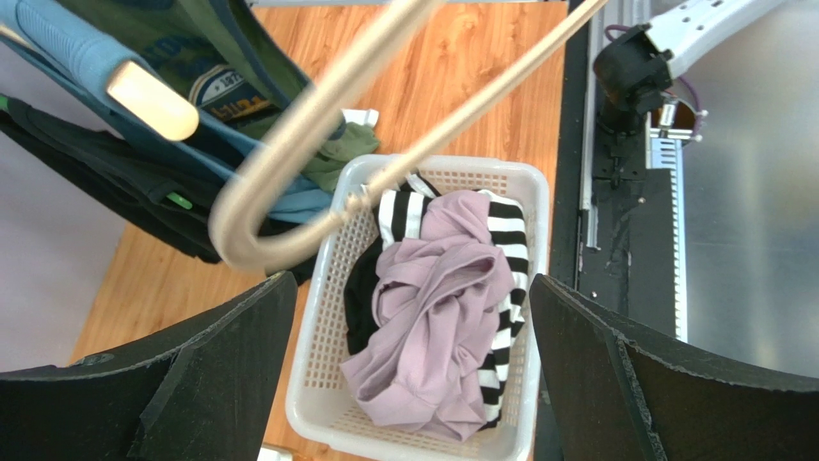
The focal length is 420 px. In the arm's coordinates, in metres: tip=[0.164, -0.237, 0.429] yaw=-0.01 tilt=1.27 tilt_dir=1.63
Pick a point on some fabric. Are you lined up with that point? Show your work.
Fabric: at (445, 274)
Going straight down, the gripper lands at: (477, 364)
Error right in the picture ≈ -0.025 m
Error up in the picture ≈ 0.085 m
Picture right, in the arm's axes = (cos(yaw), sin(yaw)) = (cos(-0.01), sin(-0.01)) = (1.000, -0.010)
Picture up, in the arm's axes = (-sin(yaw), cos(yaw)) = (0.010, 1.000)
Move = error right * picture right + error up * picture up = -0.025 * (1.000, -0.010) + 0.085 * (0.010, 1.000) = (-0.024, 0.085) m
Target = tip + move = (0.164, -0.237) + (-0.024, 0.085) = (0.140, -0.152) m
Distance to move = sqrt((-0.024)^2 + 0.085^2) = 0.088 m
Lined up (within 0.02 m)? 0.088 >= 0.02, so no
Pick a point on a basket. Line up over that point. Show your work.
Basket: at (328, 420)
Going straight down, the gripper lands at: (477, 364)
Error right in the picture ≈ -0.169 m
Error up in the picture ≈ -0.059 m
Picture right, in the arm's axes = (cos(yaw), sin(yaw)) = (cos(-0.01), sin(-0.01)) = (1.000, -0.010)
Picture up, in the arm's axes = (-sin(yaw), cos(yaw)) = (0.010, 1.000)
Move = error right * picture right + error up * picture up = -0.169 * (1.000, -0.010) + (-0.059) * (0.010, 1.000) = (-0.170, -0.057) m
Target = tip + move = (0.164, -0.237) + (-0.170, -0.057) = (-0.006, -0.294) m
Distance to move = sqrt((-0.170)^2 + (-0.057)^2) = 0.179 m
Lined up before the move (within 0.02 m)? 0.179 >= 0.02, so no
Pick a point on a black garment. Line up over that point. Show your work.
Black garment: at (123, 167)
Going straight down, the gripper lands at: (477, 364)
Error right in the picture ≈ -0.202 m
Error up in the picture ≈ 0.099 m
Picture right, in the arm's axes = (cos(yaw), sin(yaw)) = (cos(-0.01), sin(-0.01)) = (1.000, -0.010)
Picture up, in the arm's axes = (-sin(yaw), cos(yaw)) = (0.010, 1.000)
Move = error right * picture right + error up * picture up = -0.202 * (1.000, -0.010) + 0.099 * (0.010, 1.000) = (-0.201, 0.101) m
Target = tip + move = (0.164, -0.237) + (-0.201, 0.101) = (-0.037, -0.136) m
Distance to move = sqrt((-0.201)^2 + 0.101^2) = 0.225 m
Lined up before the move (within 0.02 m)? 0.225 >= 0.02, so no
